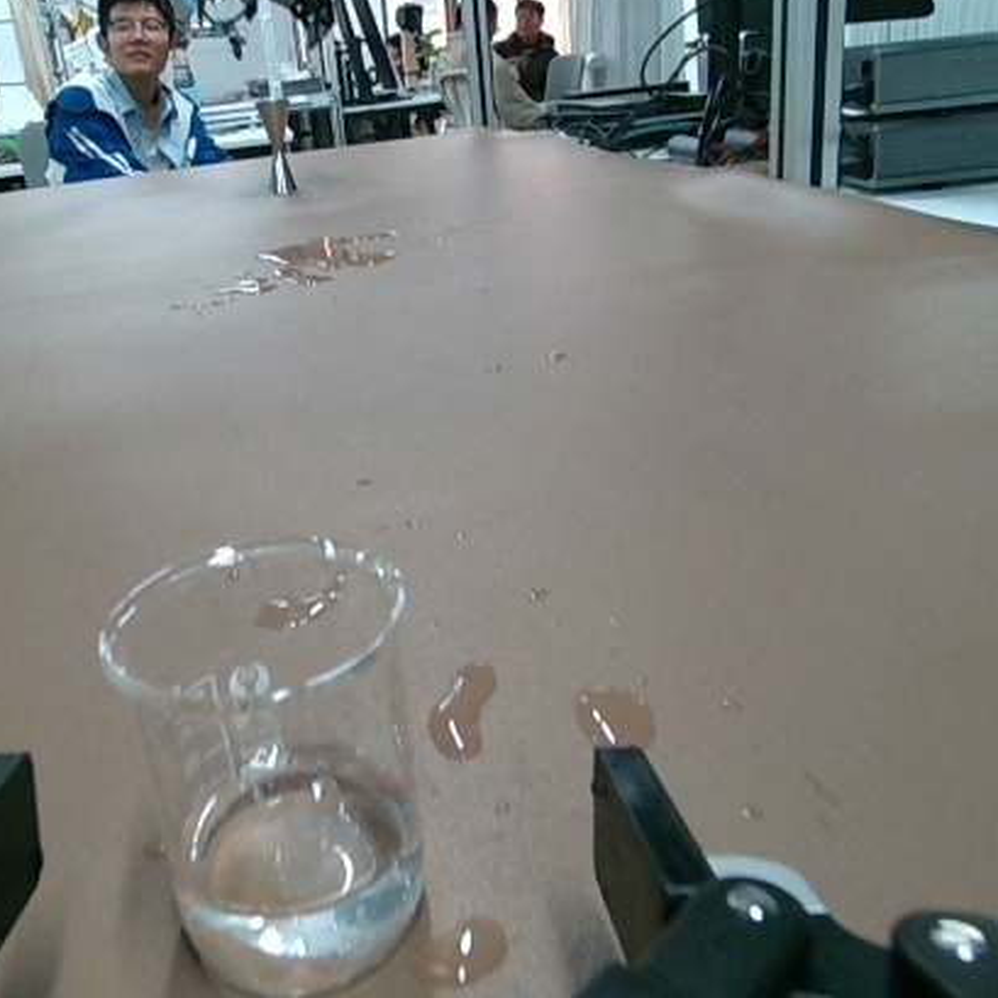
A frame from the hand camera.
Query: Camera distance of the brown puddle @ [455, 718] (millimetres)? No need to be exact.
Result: 219
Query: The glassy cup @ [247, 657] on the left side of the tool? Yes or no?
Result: Yes
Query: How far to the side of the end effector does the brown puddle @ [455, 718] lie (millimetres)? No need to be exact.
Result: right: 28
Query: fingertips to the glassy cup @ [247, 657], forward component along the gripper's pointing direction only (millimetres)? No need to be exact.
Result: 84
